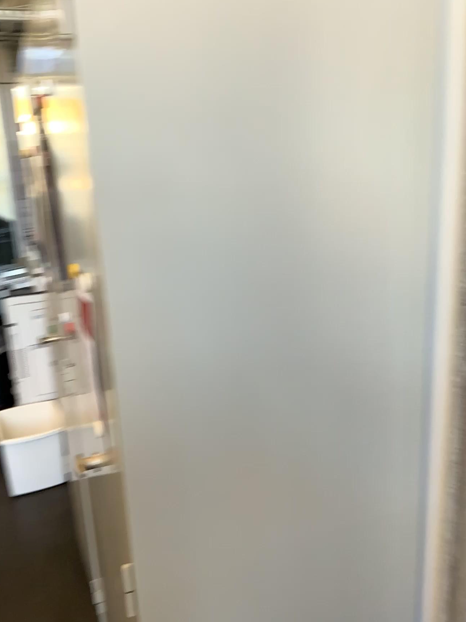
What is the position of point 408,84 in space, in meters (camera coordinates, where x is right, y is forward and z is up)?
(0.25, 0.80, 0.32)

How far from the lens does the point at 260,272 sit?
0.78 meters

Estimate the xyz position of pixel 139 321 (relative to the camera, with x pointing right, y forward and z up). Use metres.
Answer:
(-0.12, 0.75, -0.01)

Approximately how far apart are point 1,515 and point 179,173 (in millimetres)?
2481

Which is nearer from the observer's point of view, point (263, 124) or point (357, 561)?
point (263, 124)

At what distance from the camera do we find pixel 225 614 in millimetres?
904

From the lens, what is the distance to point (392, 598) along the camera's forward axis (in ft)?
3.40

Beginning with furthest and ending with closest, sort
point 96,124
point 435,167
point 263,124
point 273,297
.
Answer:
point 435,167 → point 273,297 → point 263,124 → point 96,124

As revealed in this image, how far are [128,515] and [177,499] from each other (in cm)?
7

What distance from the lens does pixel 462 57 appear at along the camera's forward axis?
2.48ft

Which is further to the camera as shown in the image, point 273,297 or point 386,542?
point 386,542

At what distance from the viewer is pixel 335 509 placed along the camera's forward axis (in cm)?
93

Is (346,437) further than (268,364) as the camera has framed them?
Yes

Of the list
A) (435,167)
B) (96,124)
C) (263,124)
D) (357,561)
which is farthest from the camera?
(357,561)

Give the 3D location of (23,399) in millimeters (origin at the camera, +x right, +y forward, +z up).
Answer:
(-1162, 3175, -491)

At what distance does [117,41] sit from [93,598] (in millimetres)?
1924

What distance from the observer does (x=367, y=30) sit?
771mm

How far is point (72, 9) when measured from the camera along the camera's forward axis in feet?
2.11

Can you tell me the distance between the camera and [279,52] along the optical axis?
722 mm

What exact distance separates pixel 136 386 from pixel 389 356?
408mm

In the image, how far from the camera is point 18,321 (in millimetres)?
3061

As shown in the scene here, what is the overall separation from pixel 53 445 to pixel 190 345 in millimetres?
2369

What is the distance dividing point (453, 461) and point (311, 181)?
0.49 meters
